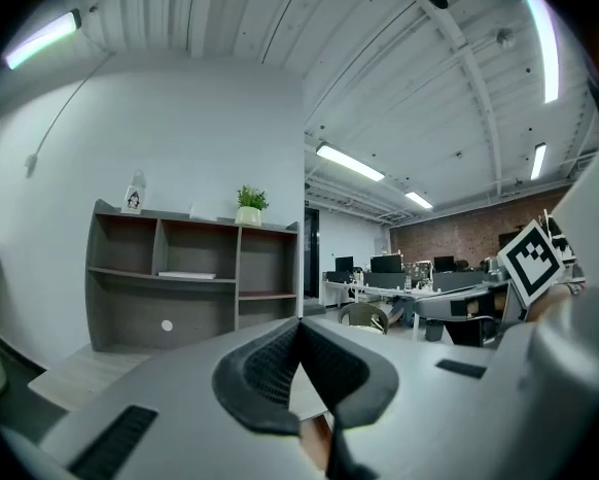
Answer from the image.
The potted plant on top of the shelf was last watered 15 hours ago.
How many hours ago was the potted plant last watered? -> The potted plant was last watered 15 hours ago.
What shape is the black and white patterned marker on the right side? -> Square, tilted on its corner
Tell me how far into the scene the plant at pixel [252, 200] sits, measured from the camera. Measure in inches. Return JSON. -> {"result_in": 23.3}
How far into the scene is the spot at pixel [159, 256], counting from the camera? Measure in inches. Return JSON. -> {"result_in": 17.1}
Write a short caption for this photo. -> Gripper view of shelves in an office
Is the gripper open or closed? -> The gripper is open.
